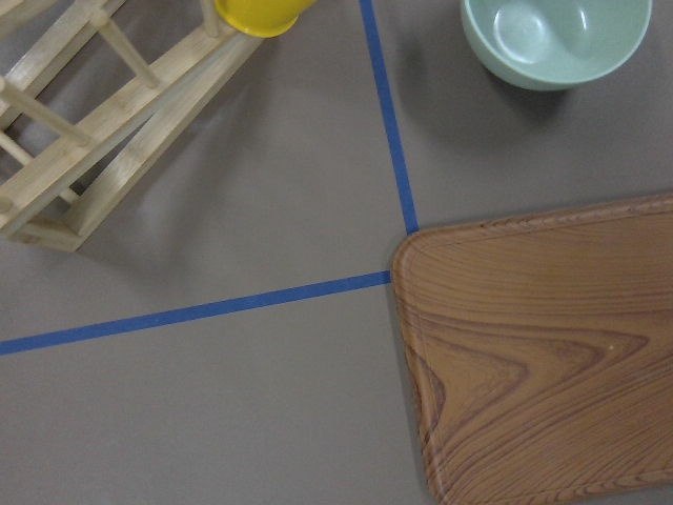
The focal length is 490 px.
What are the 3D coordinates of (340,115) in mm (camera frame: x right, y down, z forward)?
(2, -108, 377)

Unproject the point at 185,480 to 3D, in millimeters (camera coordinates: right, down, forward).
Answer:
(-109, 162, 352)

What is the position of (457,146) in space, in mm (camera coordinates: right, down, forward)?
(93, -84, 378)

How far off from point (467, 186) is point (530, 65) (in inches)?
4.20

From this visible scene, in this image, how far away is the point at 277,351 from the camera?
14.21 inches

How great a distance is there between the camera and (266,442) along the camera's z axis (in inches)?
14.01

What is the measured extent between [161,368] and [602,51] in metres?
0.40

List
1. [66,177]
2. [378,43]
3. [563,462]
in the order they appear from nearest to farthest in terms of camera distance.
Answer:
[66,177]
[563,462]
[378,43]

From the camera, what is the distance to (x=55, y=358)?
0.35 m

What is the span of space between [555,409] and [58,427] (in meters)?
0.36

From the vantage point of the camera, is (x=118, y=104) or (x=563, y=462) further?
(x=563, y=462)

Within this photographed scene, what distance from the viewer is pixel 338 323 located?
36.4 centimetres

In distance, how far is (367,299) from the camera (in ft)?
1.20

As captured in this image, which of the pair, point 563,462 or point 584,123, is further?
point 584,123

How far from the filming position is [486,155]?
37.8 cm

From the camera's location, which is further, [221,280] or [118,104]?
[221,280]

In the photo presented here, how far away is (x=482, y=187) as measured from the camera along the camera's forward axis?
37.6 centimetres

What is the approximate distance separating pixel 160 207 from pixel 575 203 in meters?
0.32

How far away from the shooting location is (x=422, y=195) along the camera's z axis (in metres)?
0.37

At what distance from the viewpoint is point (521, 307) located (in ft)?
1.17

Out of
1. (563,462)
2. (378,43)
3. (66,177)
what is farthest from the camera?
(378,43)

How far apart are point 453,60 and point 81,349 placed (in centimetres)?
35.6

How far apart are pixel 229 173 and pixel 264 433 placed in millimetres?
195
